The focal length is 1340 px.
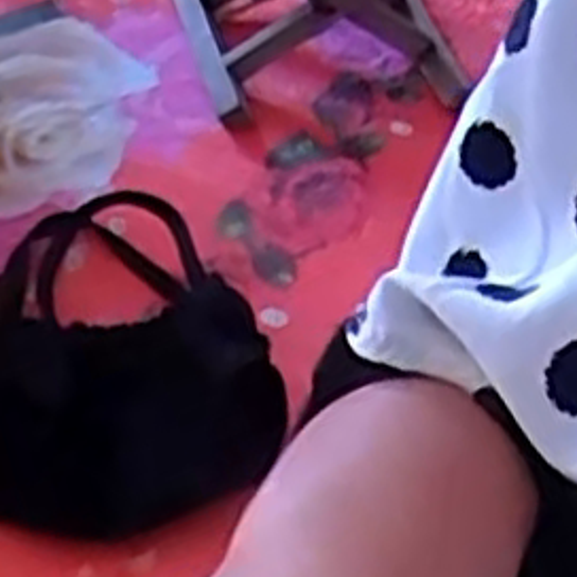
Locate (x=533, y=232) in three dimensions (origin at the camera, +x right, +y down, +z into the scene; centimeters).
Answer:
(5.9, -1.4, 32.2)

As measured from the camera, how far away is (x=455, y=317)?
0.30 metres

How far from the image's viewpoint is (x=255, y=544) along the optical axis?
274 millimetres

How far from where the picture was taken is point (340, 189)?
116.0cm

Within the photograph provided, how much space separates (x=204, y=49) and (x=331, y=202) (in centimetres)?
24.7

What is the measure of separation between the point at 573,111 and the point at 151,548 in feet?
2.05

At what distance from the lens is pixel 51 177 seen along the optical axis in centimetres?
112.4

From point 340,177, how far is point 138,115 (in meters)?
0.19

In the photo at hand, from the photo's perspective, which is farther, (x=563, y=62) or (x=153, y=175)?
(x=153, y=175)

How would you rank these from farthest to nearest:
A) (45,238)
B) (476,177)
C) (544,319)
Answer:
(45,238)
(476,177)
(544,319)

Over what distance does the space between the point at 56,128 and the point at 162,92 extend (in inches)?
4.44

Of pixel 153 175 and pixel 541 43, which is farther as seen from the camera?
pixel 153 175

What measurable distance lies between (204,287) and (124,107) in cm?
30.9

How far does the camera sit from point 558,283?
0.29m

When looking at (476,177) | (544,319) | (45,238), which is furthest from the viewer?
(45,238)

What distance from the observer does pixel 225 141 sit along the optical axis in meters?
1.18

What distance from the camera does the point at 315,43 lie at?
125.0 centimetres

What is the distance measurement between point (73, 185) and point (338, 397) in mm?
837

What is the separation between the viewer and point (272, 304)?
41.34 inches

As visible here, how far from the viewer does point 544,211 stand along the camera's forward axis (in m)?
0.32

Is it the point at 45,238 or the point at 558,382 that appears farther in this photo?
the point at 45,238

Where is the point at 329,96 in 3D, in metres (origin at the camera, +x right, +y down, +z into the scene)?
(0.039, -0.181, 1.250)

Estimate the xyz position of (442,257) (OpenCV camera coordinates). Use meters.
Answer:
(0.039, -0.008, 0.339)
